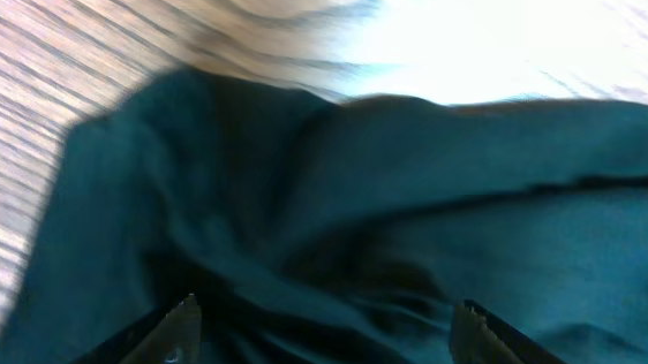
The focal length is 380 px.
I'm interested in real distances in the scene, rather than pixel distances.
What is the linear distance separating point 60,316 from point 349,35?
13.3cm

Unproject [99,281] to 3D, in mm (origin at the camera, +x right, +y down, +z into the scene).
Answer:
(-74, 33, 123)

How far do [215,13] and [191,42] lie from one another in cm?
1.1

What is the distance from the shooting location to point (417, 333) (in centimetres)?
12.9

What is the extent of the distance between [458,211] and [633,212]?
59 mm

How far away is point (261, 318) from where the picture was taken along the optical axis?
0.427 feet

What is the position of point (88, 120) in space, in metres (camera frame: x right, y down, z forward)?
(-0.074, -0.019, 0.118)

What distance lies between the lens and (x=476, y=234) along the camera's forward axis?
0.123 m

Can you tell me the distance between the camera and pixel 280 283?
12.7 centimetres

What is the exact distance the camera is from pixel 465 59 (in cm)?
12.3

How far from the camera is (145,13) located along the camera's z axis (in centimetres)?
11.4

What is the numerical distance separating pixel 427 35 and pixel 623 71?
0.071 m

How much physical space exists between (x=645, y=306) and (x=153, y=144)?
0.176 meters

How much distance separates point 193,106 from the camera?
4.44 inches

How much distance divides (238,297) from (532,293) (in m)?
0.101

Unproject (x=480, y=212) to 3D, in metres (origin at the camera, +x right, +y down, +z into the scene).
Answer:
(0.052, 0.010, 0.123)

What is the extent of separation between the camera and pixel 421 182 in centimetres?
12.0

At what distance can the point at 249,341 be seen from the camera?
12.7cm
